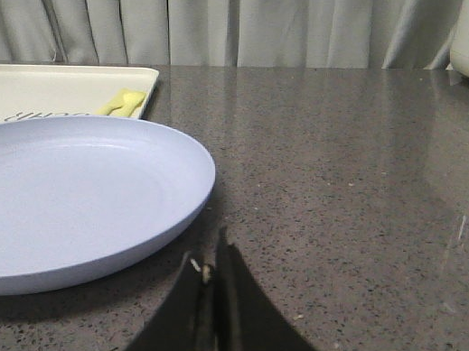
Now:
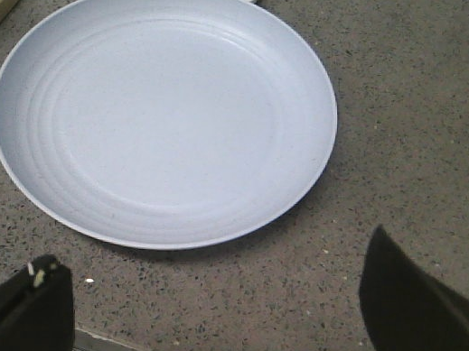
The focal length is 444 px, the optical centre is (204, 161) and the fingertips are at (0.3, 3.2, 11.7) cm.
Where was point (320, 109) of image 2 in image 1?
[204, 176]
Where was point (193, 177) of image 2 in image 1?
[82, 243]
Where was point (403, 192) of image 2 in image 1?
[298, 221]
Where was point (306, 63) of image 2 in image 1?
[186, 147]
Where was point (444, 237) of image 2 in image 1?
[347, 244]
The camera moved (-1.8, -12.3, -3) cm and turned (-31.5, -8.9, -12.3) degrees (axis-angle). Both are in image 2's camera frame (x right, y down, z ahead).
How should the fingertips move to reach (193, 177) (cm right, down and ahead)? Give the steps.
Match in image 1: (82, 243)
Lens distortion: small
With the camera's turn undone = (82, 243) rotated by (31.5, 8.9, 12.3) degrees = (162, -29)
Shift in y = -29 - 177 = -206 px
Pixels from centre = -29 - 161 = -190 px
Depth = (focal length × move down - pixels from centre × move ahead) / shift = (444 × (-12.3) - (-190) × (-3)) / (-206) = (-5461.2 - 570) / (-206) = -6031.2 / (-206) = 29.3 cm
Right of the camera = (x - centre x) × depth / focal length = (193 - 204) × 29.3 / 444 = -0.7 cm
Down from the camera = (y - centre y) × depth / focal length = (177 - 161) × 29.3 / 444 = 1.1 cm
From the fingertips = (right, down, depth) - fingertips = (-0.7, 1.1, 29.3) - (0.3, 3.2, 11.7) = (-1.0, -2.1, 17.6) cm
Would the fingertips close on that exact spot? no
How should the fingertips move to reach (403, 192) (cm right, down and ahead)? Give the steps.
Match in image 1: (298, 221)
Lens distortion: small
With the camera's turn undone = (298, 221) rotated by (31.5, 8.9, 12.3) degrees = (395, -6)
Shift in y = -6 - 192 = -198 px
Pixels from centre = -6 - 161 = -167 px
Depth = (focal length × move down - pixels from centre × move ahead) / shift = (444 × (-12.3) - (-167) × (-3)) / (-198) = (-5461.2 - 501) / (-198) = -5962.2 / (-198) = 30.1 cm
Right of the camera ≈ 13.3 cm
Down from the camera ≈ 2.1 cm
From the fingertips = (right, down, depth) - fingertips = (13.3, 2.1, 30.1) - (0.3, 3.2, 11.7) = (13.0, -1.1, 18.4) cm
Would the fingertips close on that exact spot? no
